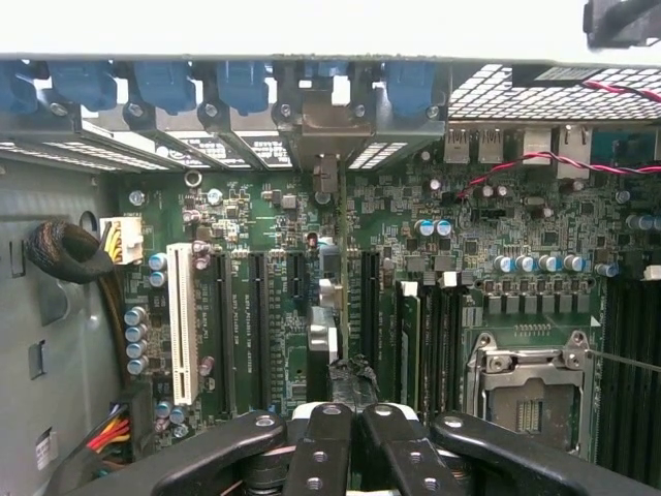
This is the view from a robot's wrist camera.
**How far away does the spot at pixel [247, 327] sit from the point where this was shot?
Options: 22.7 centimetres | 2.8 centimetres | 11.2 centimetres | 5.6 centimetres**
22.7 centimetres

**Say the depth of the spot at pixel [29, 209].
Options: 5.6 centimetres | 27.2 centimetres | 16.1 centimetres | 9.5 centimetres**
16.1 centimetres

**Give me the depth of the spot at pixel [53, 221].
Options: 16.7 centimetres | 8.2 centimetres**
16.7 centimetres

